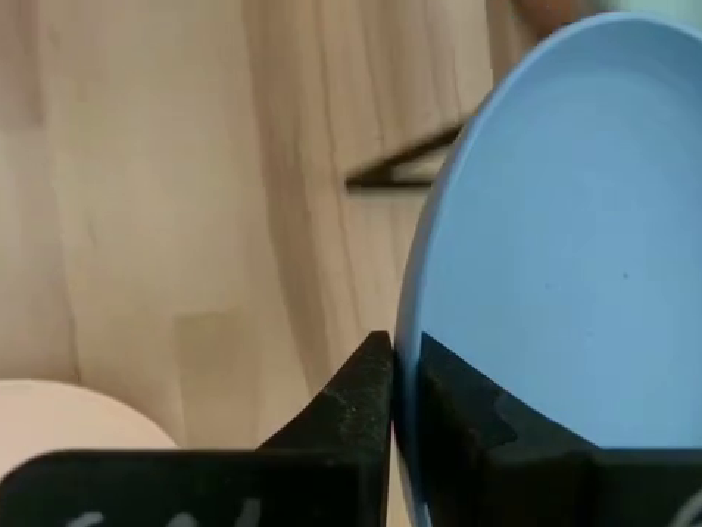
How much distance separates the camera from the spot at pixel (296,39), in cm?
31.1 cm
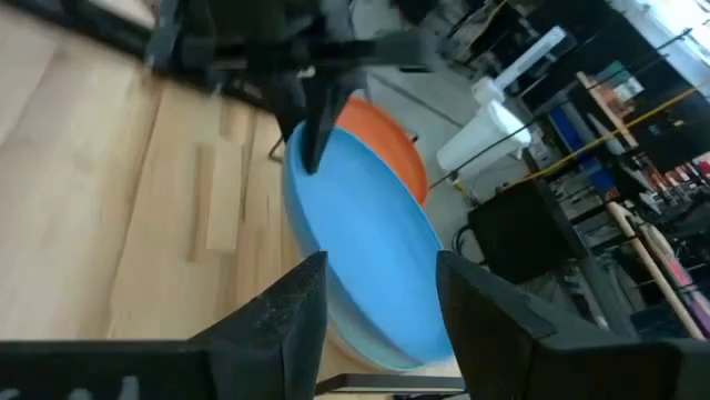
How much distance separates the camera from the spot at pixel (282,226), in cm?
57.8 cm
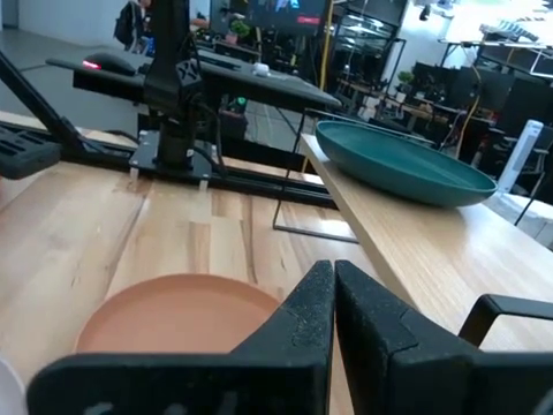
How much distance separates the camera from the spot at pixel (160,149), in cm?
61.1 cm
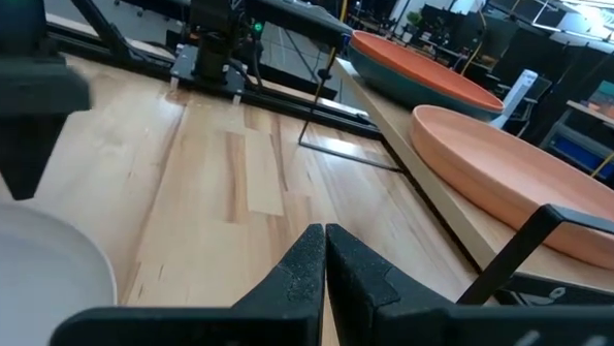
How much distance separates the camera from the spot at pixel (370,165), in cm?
59.1 cm
